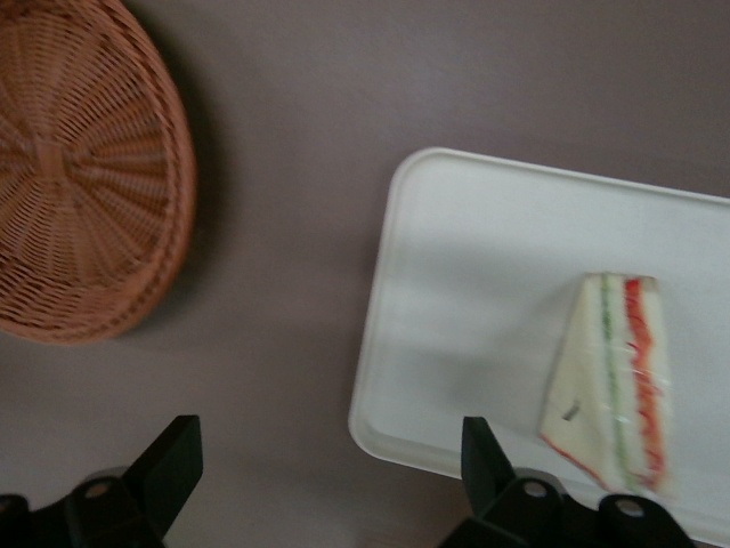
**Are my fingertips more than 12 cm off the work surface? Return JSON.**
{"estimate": true}

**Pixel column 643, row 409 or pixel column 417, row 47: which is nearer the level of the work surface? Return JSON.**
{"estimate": "pixel column 417, row 47"}

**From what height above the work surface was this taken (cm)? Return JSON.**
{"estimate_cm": 34.2}

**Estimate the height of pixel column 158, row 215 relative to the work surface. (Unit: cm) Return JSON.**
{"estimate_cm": 1.5}

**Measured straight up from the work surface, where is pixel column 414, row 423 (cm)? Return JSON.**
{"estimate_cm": 0.0}

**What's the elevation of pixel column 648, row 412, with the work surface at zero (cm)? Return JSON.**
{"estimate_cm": 8.0}

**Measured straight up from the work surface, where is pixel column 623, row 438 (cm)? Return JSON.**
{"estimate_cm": 8.8}

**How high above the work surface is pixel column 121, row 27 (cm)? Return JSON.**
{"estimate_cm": 4.8}

